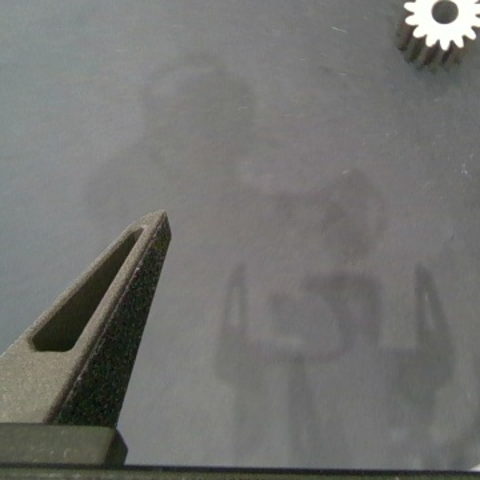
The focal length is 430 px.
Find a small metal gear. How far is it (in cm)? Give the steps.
Position in the image: (444, 20)
Edges: (398, 34), (475, 34)
Size in pixels = 475 - 398 = 77 px
Real size ≈ 4.1 cm
Depth = focal length * real size / size in pixels = 430 * 4.1 / 77 = 22.9 cm
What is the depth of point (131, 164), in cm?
25.5
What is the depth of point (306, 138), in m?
0.25
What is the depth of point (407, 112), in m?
0.25
